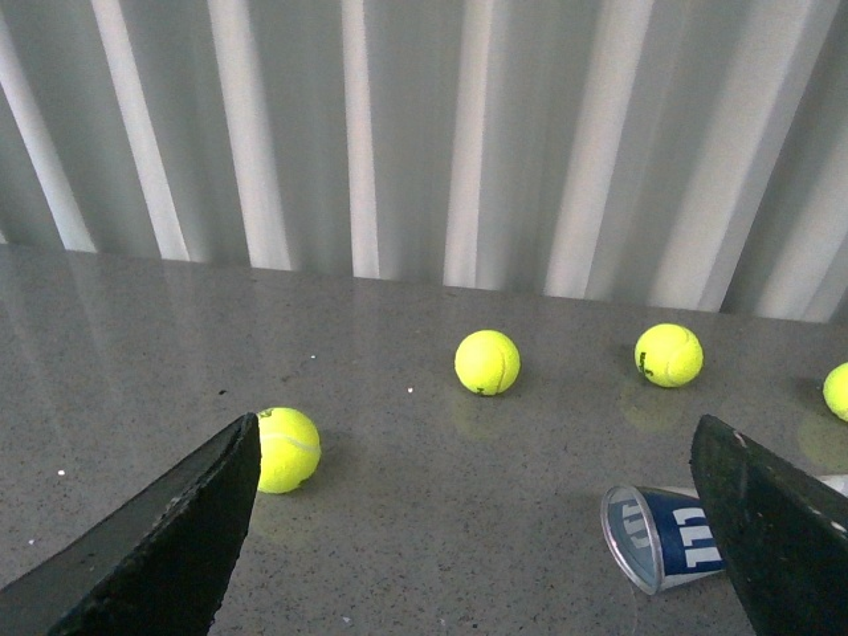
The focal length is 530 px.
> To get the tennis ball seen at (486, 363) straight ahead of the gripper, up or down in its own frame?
Down
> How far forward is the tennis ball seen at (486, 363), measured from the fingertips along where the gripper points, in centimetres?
36 cm
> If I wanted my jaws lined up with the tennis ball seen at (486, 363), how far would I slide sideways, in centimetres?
Right 5 cm
